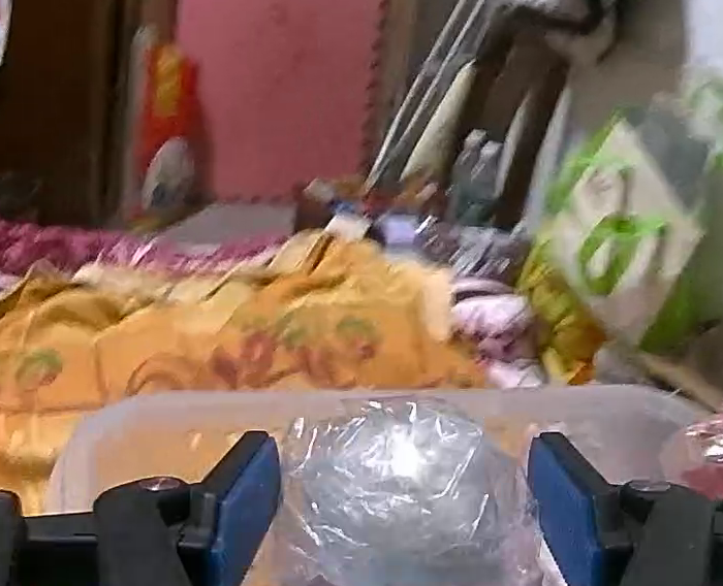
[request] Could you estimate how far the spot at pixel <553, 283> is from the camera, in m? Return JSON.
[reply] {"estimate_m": 1.2}
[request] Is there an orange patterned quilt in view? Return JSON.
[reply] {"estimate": true}
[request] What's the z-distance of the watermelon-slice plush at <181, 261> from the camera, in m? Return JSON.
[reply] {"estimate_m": null}
